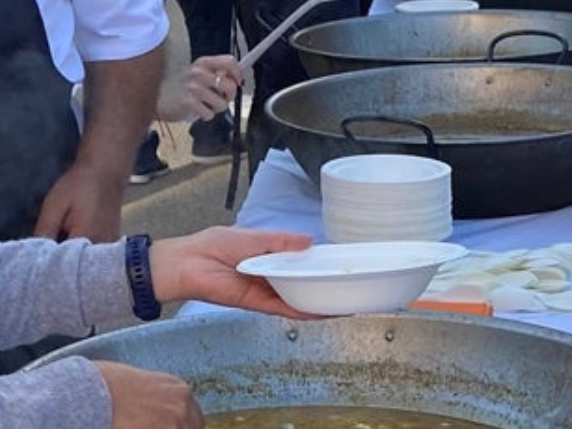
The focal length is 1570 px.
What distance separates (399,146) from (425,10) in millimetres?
958

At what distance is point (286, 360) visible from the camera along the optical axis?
1500 millimetres

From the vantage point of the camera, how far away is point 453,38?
272 centimetres

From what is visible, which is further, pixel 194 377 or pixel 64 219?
pixel 64 219

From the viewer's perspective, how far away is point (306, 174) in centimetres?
220

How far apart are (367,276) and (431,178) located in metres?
0.59

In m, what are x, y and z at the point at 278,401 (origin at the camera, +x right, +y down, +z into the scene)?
(-0.01, 0.18, 1.49)

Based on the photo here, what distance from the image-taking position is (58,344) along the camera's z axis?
6.64 feet

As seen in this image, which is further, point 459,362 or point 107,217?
point 107,217

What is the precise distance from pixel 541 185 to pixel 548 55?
423 mm

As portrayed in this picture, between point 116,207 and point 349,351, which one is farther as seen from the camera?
point 116,207

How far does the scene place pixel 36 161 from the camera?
1988 mm

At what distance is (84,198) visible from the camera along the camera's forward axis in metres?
2.01

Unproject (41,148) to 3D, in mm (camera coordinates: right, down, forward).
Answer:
(-311, -84, 1985)

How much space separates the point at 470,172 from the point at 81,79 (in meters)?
0.51

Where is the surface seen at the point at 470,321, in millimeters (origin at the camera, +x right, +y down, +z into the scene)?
(168, 98, 1453)

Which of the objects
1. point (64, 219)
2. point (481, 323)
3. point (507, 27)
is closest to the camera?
point (481, 323)

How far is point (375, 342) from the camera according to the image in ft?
4.90

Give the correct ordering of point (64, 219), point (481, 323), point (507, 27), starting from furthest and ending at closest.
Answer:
point (507, 27), point (64, 219), point (481, 323)

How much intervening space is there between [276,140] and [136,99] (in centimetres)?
36

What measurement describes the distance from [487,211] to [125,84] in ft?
1.67

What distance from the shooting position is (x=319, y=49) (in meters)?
2.63

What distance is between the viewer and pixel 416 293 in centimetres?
129
